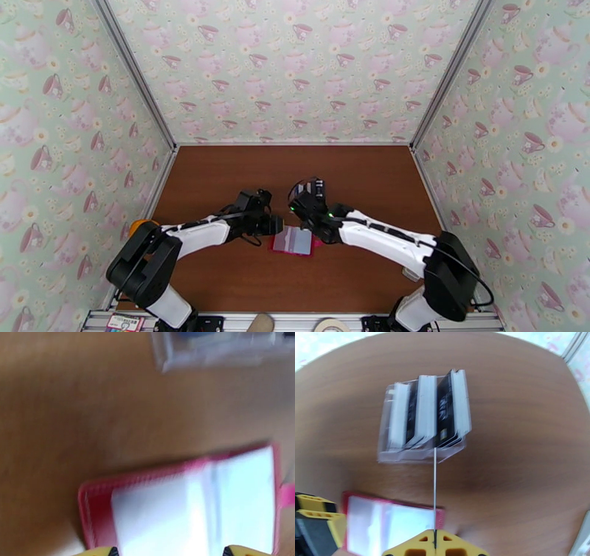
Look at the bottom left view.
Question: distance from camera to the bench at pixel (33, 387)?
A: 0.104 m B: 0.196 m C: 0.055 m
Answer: A: 0.104 m

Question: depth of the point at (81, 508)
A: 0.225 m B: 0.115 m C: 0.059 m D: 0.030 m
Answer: B: 0.115 m

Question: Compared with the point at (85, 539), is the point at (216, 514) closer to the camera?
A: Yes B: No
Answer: B: No

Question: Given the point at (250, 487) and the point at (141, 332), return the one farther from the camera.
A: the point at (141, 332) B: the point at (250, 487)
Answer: B: the point at (250, 487)

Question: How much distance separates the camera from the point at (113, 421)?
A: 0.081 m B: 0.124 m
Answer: B: 0.124 m

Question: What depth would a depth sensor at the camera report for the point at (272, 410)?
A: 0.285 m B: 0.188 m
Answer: B: 0.188 m

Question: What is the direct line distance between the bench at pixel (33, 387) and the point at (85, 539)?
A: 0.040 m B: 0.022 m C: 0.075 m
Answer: C: 0.075 m

